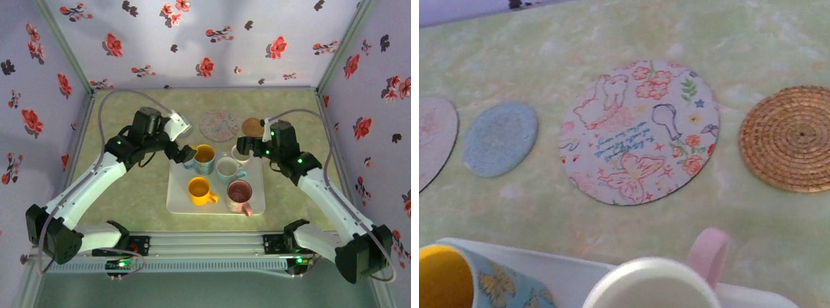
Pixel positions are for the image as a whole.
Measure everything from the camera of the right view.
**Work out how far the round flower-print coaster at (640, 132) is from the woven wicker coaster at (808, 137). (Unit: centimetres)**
Looks like 15.6 cm.

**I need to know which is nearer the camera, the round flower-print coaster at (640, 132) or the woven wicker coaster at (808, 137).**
Closer: the woven wicker coaster

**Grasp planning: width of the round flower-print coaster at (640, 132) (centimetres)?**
About 17.3 cm, judging by the image.

